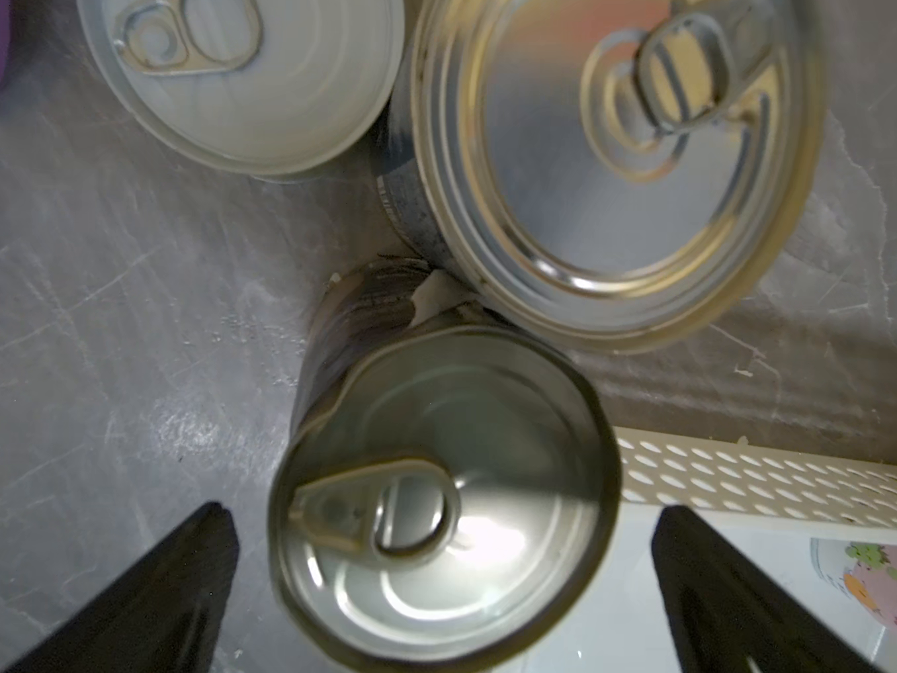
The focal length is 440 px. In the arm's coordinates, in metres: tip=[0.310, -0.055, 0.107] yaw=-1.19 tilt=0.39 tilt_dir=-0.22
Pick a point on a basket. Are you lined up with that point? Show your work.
Basket: pixel (761, 476)
Where the gripper would land: (437, 529)
Error right in the picture ≈ 0.153 m
Error up in the picture ≈ -0.042 m (as if seen from straight overhead; perspective puts the point's pixel above the landing spot)
Picture right, in the arm's axes = (cos(yaw), sin(yaw)) = (cos(-1.19), sin(-1.19)) = (0.372, -0.928)
Picture up, in the arm's axes = (-sin(yaw), cos(yaw)) = (0.928, 0.372)
Move = error right × picture right + error up × picture up = 0.153 × (0.372, -0.928) + (-0.042) × (0.928, 0.372) = (0.018, -0.158) m
Goal = tip + move = (0.310, -0.055) + (0.018, -0.158) = (0.328, -0.213) m
Distance to move = √(0.018² + (-0.158)²) = 0.159 m
Lined up (within 0.02 m)? 0.159 ≥ 0.02, so no
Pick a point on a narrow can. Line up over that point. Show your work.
Narrow can: pixel (452, 443)
Where the gripper would land: (437, 529)
Error right in the picture ≈ 0.002 m
Error up in the picture ≈ 0.021 m
Picture right, in the arm's axes = (cos(yaw), sin(yaw)) = (cos(-1.19), sin(-1.19)) = (0.372, -0.928)
Picture up, in the arm's axes = (-sin(yaw), cos(yaw)) = (0.928, 0.372)
Move = error right × picture right + error up × picture up = 0.002 × (0.372, -0.928) + 0.021 × (0.928, 0.372) = (0.020, 0.006) m
Goal = tip + move = (0.310, -0.055) + (0.020, 0.006) = (0.330, -0.049) m
Distance to move = √(0.020² + 0.006²) = 0.021 m
Lined up already (within 0.02 m)? 0.021 ≥ 0.02, so no
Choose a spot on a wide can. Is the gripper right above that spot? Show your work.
Wide can: pixel (615, 128)
Where the gripper would land: (437, 529)
Error right in the picture ≈ 0.035 m
Error up in the picture ≈ 0.079 m
Picture right, in the arm's axes = (cos(yaw), sin(yaw)) = (cos(-1.19), sin(-1.19)) = (0.372, -0.928)
Picture up, in the arm's axes = (-sin(yaw), cos(yaw)) = (0.928, 0.372)
Move = error right × picture right + error up × picture up = 0.035 × (0.372, -0.928) + 0.079 × (0.928, 0.372) = (0.086, -0.003) m
Goal = tip + move = (0.310, -0.055) + (0.086, -0.003) = (0.396, -0.058) m
Distance to move = √(0.086² + (-0.003)²) = 0.086 m
Lined up (within 0.02 m)? 0.086 ≥ 0.02, so no
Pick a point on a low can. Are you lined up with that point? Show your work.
Low can: pixel (239, 31)
Where the gripper would land: (437, 529)
Error right in the picture ≈ -0.041 m
Error up in the picture ≈ 0.106 m
Picture right, in the arm's axes = (cos(yaw), sin(yaw)) = (cos(-1.19), sin(-1.19)) = (0.372, -0.928)
Picture up, in the arm's axes = (-sin(yaw), cos(yaw)) = (0.928, 0.372)
Move = error right × picture right + error up × picture up = -0.041 × (0.372, -0.928) + 0.106 × (0.928, 0.372) = (0.083, 0.077) m
Goal = tip + move = (0.310, -0.055) + (0.083, 0.077) = (0.393, 0.022) m
Distance to move = √(0.083² + 0.077²) = 0.113 m
Lined up (within 0.02 m)? 0.113 ≥ 0.02, so no
